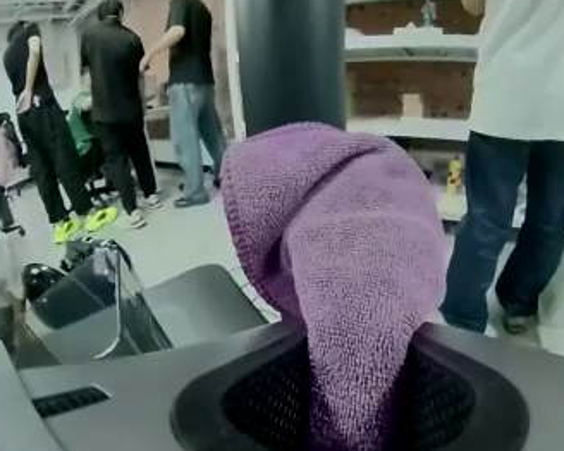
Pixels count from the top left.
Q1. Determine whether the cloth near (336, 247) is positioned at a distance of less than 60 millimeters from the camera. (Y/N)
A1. N.

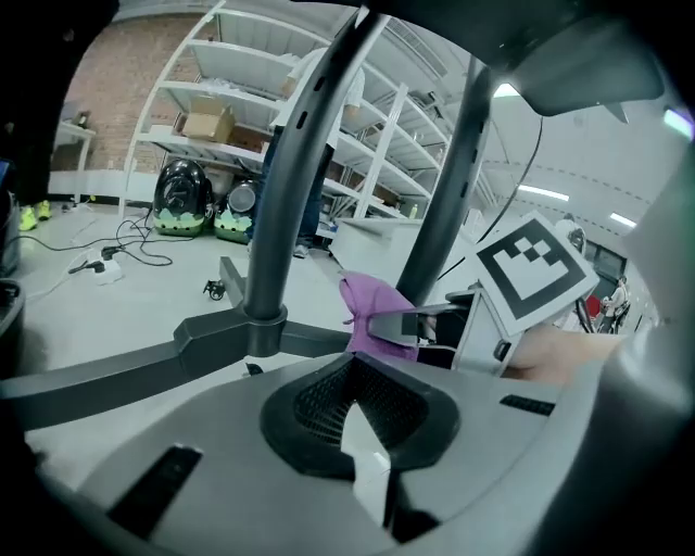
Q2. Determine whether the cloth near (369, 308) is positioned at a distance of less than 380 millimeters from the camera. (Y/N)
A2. Y.

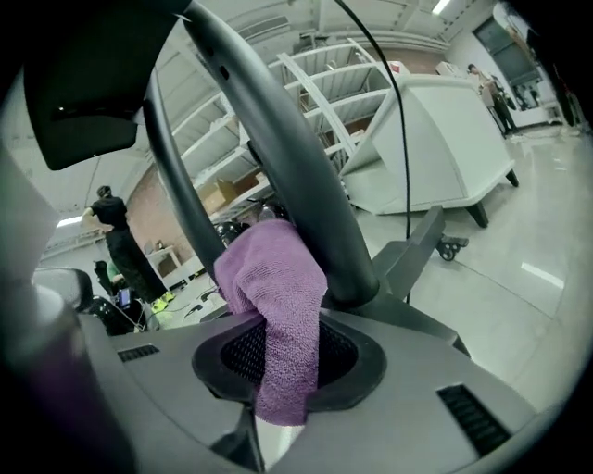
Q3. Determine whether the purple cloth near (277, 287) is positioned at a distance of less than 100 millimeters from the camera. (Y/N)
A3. Y.

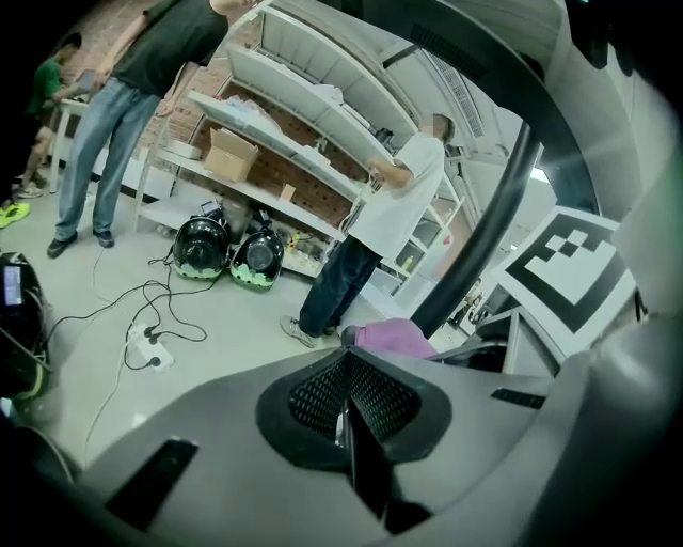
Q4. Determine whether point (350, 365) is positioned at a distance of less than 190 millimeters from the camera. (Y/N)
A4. Y.

